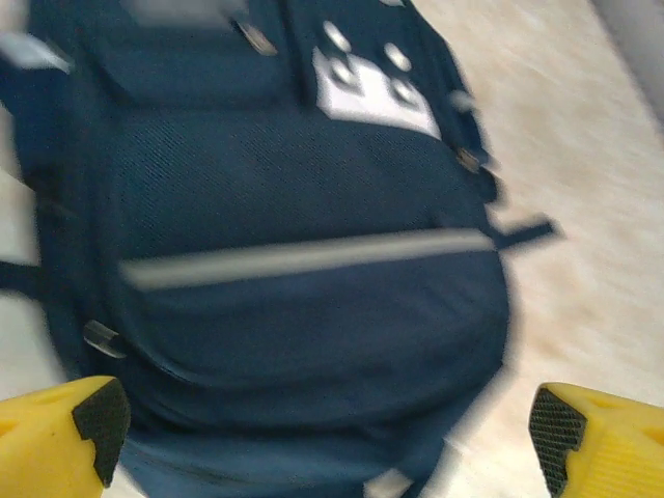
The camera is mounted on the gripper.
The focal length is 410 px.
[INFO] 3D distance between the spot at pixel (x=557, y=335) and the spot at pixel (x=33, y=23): 0.496 meters
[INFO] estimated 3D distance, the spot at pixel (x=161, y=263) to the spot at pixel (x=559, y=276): 0.392 meters
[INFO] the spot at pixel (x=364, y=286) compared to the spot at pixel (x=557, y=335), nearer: the spot at pixel (x=364, y=286)
